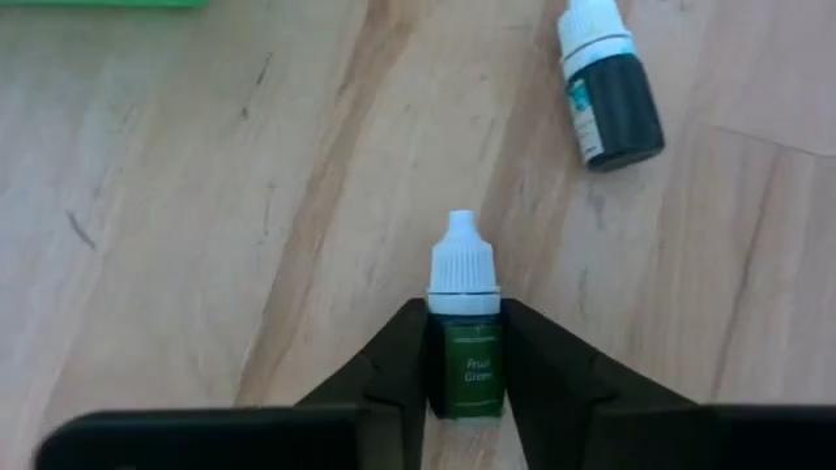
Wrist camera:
the small dropper bottle at 465,383 range from camera = 0.09 metres.
